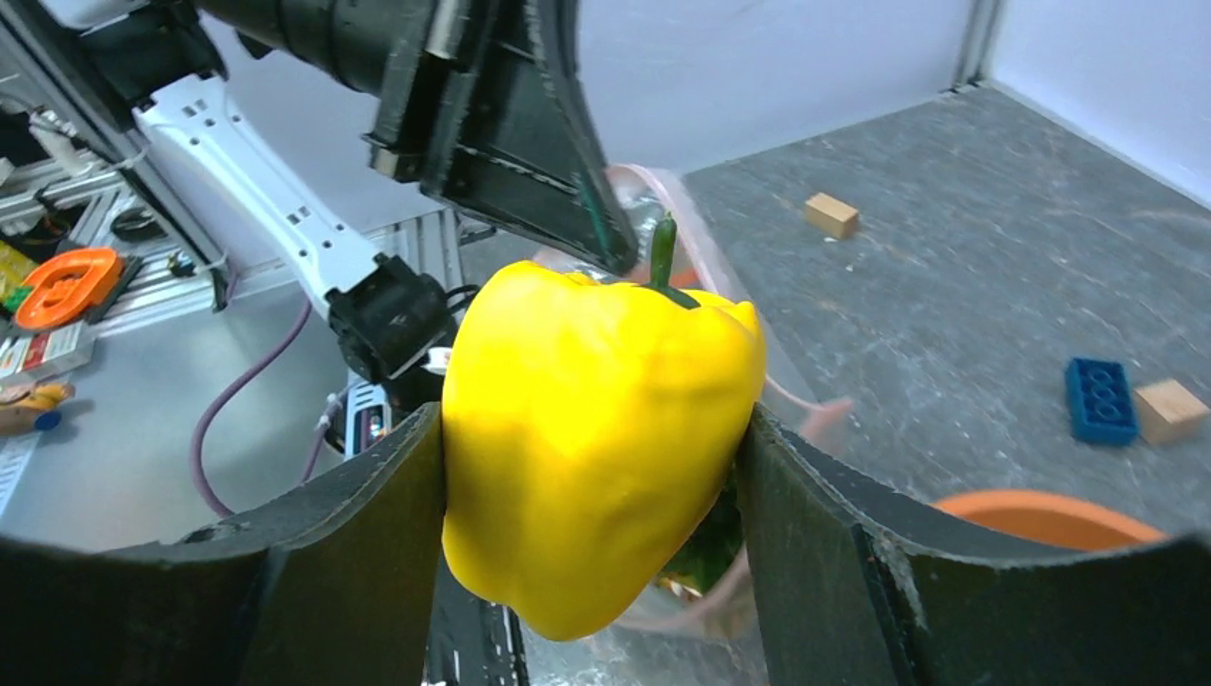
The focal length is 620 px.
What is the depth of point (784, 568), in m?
0.10
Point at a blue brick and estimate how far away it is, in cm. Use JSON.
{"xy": [1098, 403], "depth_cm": 43.8}
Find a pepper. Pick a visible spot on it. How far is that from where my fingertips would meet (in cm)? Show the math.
Where the fingertips would meet: pixel (595, 414), depth ≈ 15.0 cm
Pepper: pixel (607, 375), depth ≈ 11.6 cm
Ahead = object depth − fingertip depth = 11.6 − 15.0 = -3.4 cm
Right of the fingertips ≈ 0.3 cm
Down from the fingertips ≈ -1.1 cm
Distance = √(ahead² + right² + down²) = √((-3.4)² + 0.3² + (-1.1)²) = 3.6 cm
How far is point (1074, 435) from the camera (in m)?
0.44
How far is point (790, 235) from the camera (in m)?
0.65
